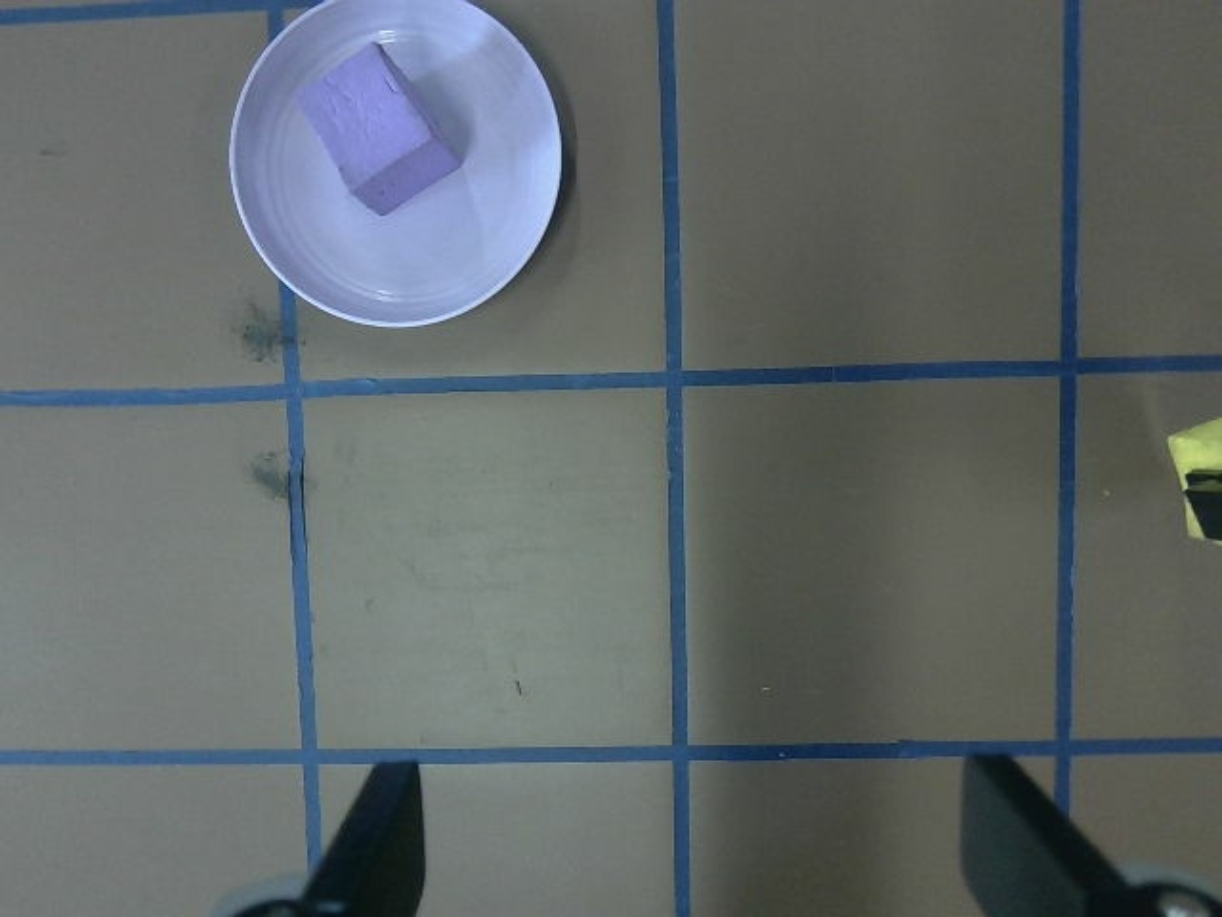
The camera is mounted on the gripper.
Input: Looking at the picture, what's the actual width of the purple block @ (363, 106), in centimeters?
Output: about 5.8 cm
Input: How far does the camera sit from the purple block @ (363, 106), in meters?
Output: about 0.483 m
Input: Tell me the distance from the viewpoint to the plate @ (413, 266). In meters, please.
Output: about 0.547 m
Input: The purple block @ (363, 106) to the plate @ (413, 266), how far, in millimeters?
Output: about 99 mm
